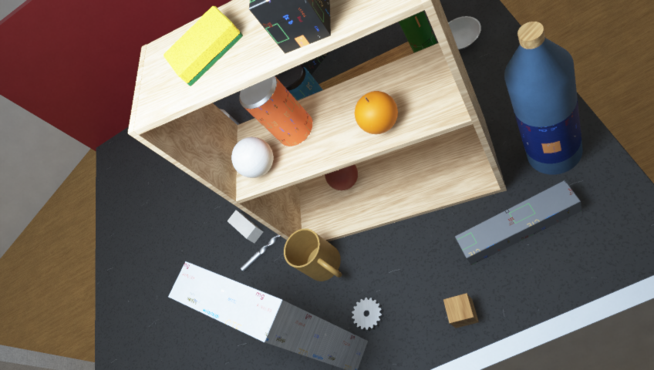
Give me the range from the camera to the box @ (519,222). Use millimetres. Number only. 796
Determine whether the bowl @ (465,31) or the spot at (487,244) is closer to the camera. spot at (487,244)
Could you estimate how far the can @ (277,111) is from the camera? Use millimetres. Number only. 744
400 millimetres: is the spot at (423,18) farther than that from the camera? Yes
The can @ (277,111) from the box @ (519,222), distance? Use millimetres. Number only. 422
